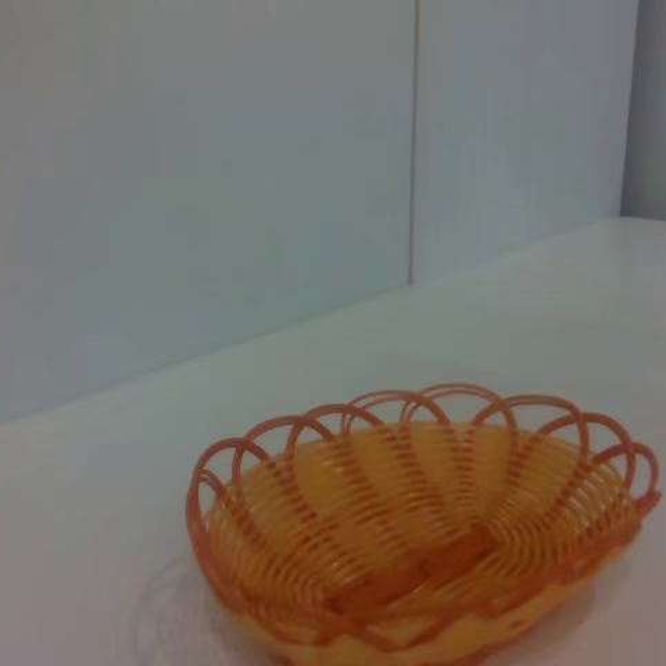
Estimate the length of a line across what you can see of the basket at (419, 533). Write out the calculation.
Actual span ≈ 14.9 cm
Opposite edges: (188, 524), (641, 524)
Apparent span = 641 - 188 = 453 px
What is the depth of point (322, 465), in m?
0.33
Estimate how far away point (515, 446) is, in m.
0.35
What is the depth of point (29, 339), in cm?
46.9
